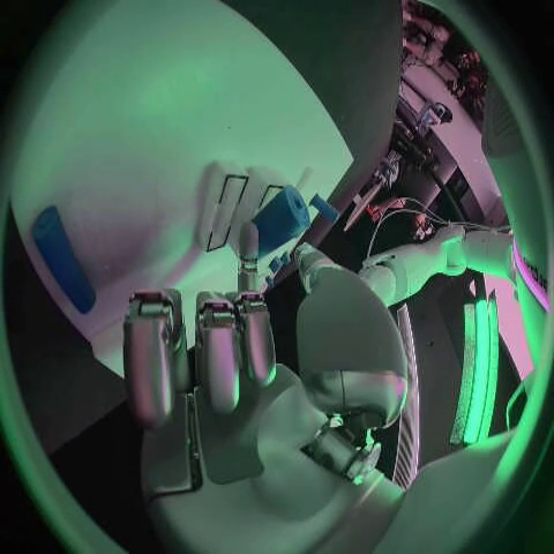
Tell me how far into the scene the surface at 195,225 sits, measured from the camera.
0.106 meters.
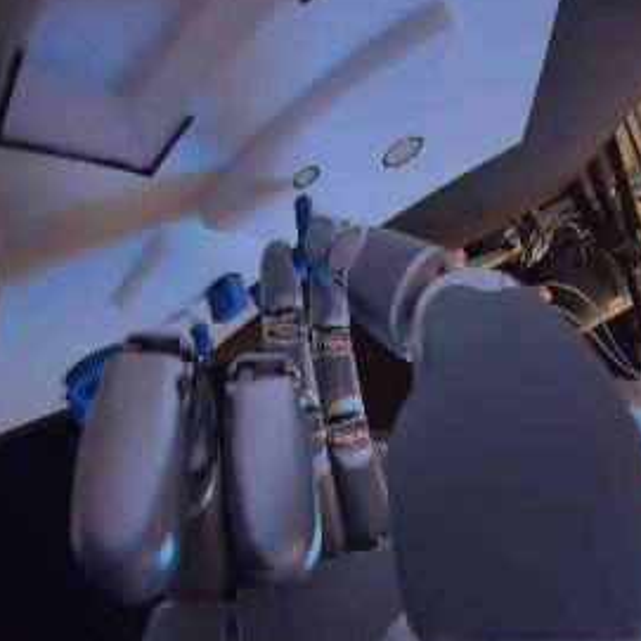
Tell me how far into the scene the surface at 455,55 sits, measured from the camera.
0.101 meters.
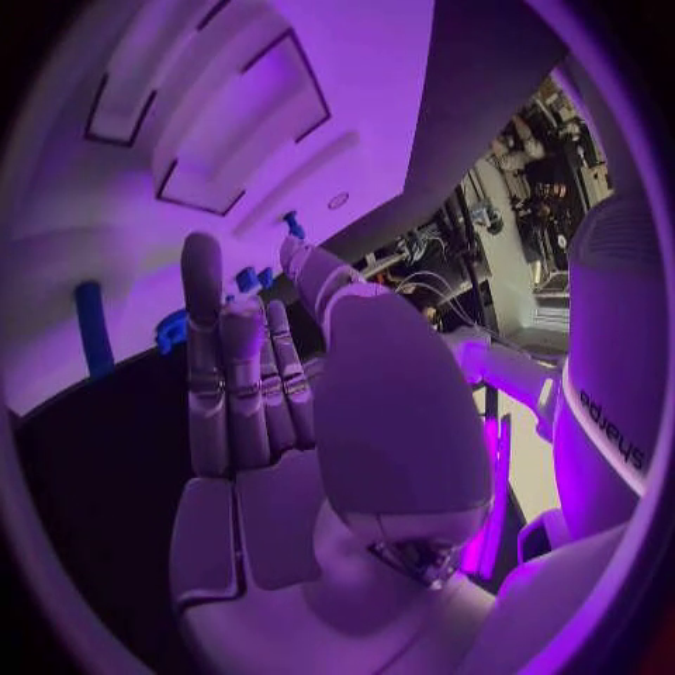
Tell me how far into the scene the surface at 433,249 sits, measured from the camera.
1.349 meters.
